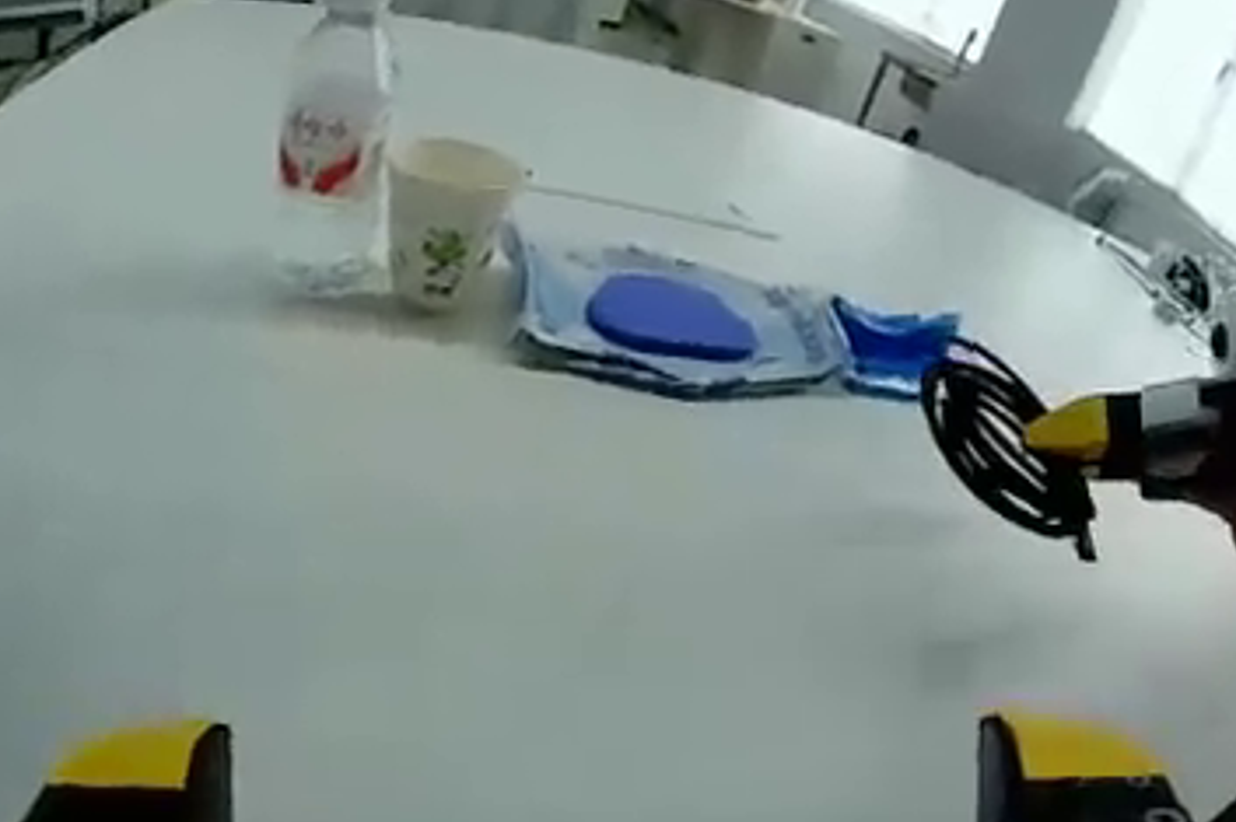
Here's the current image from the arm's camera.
If this photo were flipped top-to-bottom, which side of the paper cup would the flat blue packet located at (670, 320) be on: right or left?
Answer: right
Between the flat blue packet located at (670, 320) and the paper cup, which has the larger pixel column number, counting from the image's left edge: the flat blue packet located at (670, 320) or the paper cup?
Answer: the flat blue packet
